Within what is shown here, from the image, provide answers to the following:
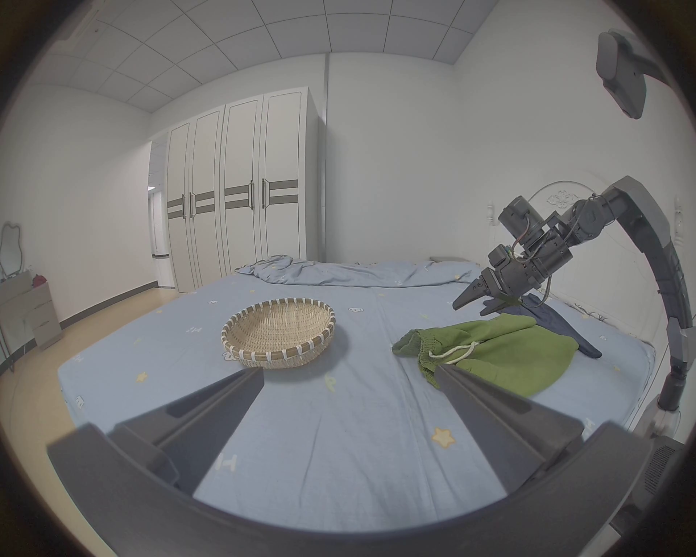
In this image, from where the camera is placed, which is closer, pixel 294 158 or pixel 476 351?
pixel 476 351

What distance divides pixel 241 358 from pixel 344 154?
6.521 feet

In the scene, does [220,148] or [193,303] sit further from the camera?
[220,148]

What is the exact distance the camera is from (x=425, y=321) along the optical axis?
0.577 meters

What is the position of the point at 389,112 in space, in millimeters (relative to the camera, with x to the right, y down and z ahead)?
(427, -1748, 1552)

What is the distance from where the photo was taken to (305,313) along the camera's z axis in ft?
1.800

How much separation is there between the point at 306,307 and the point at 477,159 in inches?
81.04

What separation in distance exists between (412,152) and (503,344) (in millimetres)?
1962

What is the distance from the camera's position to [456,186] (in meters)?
1.726

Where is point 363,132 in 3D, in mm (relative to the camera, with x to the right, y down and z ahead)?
(149, -1498, 1630)

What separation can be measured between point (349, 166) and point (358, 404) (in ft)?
6.476

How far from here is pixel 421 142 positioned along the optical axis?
1.625m

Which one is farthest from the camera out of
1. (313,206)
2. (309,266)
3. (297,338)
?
(313,206)

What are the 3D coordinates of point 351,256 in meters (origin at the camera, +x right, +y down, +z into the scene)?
(0.031, -0.236, 1.968)

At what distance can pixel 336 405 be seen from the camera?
0.284 meters

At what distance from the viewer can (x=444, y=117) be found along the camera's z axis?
151.9cm

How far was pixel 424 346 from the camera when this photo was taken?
1.116 feet

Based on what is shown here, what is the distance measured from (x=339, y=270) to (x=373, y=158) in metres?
1.376

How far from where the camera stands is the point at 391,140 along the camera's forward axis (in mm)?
1641

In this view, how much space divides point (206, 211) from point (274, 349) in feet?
5.331

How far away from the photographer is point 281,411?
262 millimetres

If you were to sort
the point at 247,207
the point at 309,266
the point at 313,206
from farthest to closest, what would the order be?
the point at 313,206 → the point at 247,207 → the point at 309,266

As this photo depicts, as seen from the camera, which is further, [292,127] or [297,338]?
[292,127]
